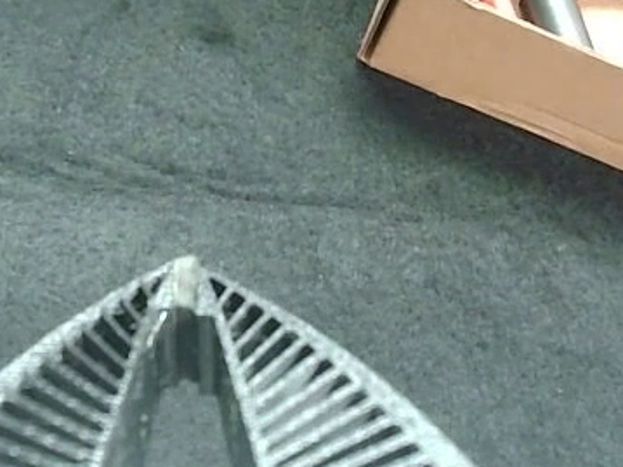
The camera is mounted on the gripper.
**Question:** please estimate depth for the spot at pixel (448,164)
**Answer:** About 0.227 m.

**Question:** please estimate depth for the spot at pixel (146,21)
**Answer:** About 0.218 m.

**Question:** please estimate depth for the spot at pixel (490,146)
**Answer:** About 0.234 m.

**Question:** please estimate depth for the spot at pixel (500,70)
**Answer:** About 0.223 m.

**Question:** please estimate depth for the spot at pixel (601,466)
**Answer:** About 0.202 m.

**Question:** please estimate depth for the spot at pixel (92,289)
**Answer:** About 0.183 m.

